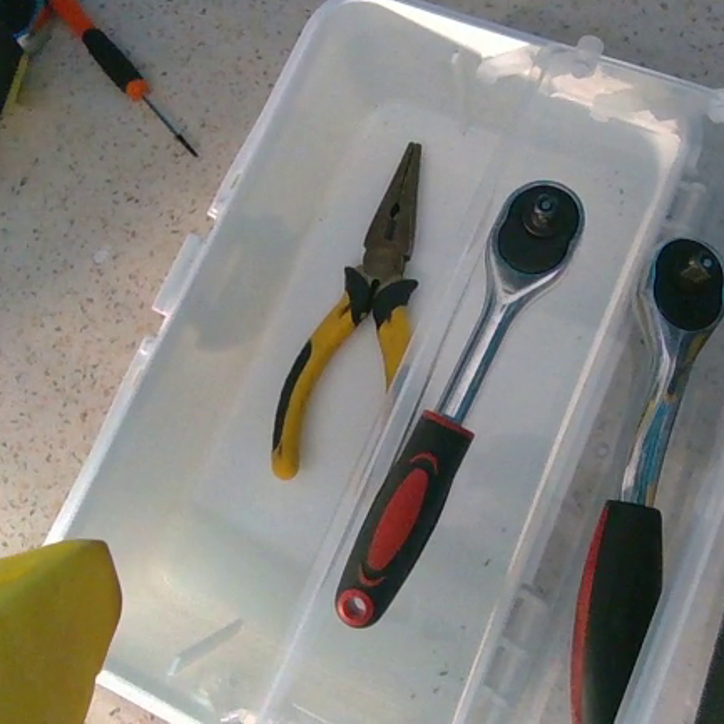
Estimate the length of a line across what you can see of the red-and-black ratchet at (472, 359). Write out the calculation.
True size ≈ 14.7 cm
Edges: (343, 620), (559, 186)
Size in the image = √((559 − 343)² + (620 − 186)²) = 485 px
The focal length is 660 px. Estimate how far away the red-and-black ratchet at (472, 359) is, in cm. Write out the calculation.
Depth = focal length × true size / size in the image = 660 × 14.7 / 485 = 20.0 cm
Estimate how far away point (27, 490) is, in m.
0.302
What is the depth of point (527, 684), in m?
0.245
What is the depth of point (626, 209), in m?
0.294
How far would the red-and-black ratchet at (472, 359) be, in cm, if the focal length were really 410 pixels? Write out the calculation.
Depth = focal length × true size / size in the image = 410 × 14.7 / 485 = 12.4 cm
